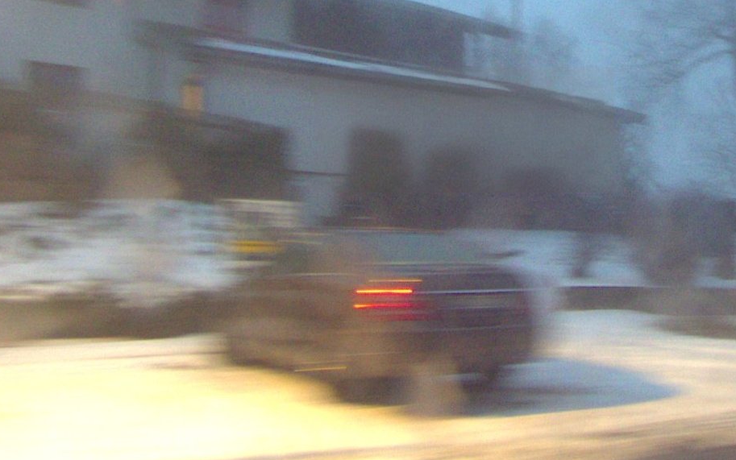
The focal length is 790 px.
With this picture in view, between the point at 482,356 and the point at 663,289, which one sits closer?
the point at 482,356

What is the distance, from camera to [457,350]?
20.4ft

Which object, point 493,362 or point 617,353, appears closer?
point 493,362

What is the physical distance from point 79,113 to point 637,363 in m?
10.9

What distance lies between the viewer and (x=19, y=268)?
11.2 metres

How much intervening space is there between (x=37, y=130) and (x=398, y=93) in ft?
37.4

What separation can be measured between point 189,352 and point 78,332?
6.44ft

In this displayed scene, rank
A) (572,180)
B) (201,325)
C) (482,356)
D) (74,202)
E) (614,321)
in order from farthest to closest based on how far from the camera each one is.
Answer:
(572,180), (74,202), (614,321), (201,325), (482,356)

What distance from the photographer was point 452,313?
20.5 feet

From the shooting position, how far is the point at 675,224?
13.7 m

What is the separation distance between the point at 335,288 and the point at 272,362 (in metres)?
3.12

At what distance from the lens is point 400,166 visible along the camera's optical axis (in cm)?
1861

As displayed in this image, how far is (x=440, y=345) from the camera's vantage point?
20.4 ft

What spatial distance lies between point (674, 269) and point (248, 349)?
335 inches

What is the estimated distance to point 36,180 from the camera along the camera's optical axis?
14.2 m

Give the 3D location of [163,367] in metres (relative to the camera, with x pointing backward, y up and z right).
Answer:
(-8.76, -1.37, -2.06)

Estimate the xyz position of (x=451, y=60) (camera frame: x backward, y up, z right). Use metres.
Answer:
(-30.15, 6.20, 3.25)

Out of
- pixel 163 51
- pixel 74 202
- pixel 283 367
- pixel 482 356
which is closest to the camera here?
pixel 482 356

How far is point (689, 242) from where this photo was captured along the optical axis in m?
13.7

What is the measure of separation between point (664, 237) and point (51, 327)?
1014cm

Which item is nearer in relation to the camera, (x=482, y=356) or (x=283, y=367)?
(x=482, y=356)

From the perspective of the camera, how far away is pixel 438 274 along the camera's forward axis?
6279mm

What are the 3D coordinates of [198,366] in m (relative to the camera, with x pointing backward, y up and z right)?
(-8.86, -1.39, -1.73)
